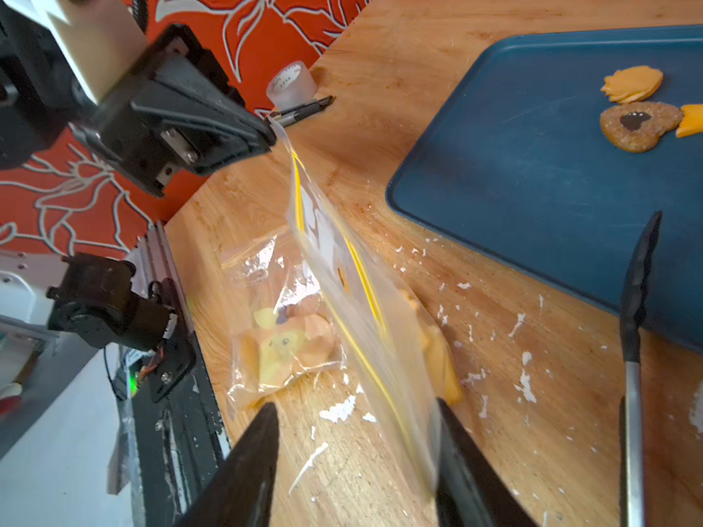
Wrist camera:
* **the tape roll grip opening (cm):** 8.9
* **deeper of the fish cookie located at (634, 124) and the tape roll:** tape roll
